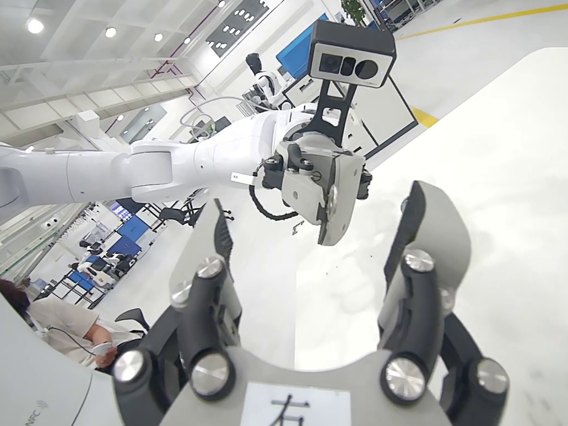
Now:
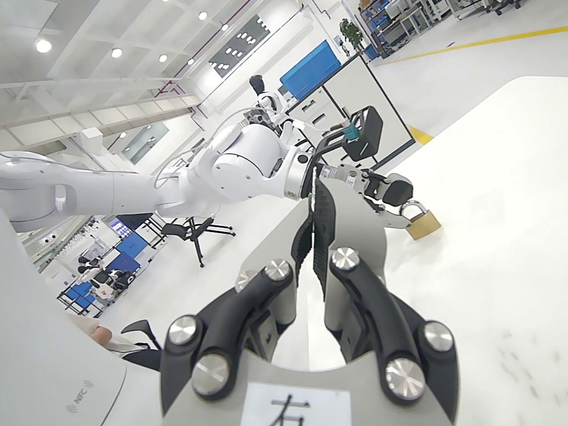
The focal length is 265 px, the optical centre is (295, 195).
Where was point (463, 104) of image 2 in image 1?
[469, 85]
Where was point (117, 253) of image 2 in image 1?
[118, 236]
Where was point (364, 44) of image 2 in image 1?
[367, 21]
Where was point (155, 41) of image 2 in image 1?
[150, 19]
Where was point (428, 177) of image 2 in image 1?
[433, 164]
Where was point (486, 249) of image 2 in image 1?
[502, 257]
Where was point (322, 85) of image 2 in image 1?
hidden
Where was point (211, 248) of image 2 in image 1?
hidden
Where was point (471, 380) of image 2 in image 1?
out of view
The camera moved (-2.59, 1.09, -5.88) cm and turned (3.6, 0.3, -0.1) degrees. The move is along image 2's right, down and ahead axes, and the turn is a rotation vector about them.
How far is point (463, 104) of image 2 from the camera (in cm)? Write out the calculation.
In image 1: (469, 85)
Lens distortion: small
With the camera's turn undone = (469, 85) rotated by (-3.6, -0.3, 0.1) degrees = (463, 105)
Parallax in y = 105 - 104 = 1 px, too small to triangulate
Depth ≈ 212.9 cm
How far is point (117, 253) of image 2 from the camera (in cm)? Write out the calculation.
In image 1: (118, 236)
Lens distortion: too large to triangulate
Depth ≈ 466.9 cm
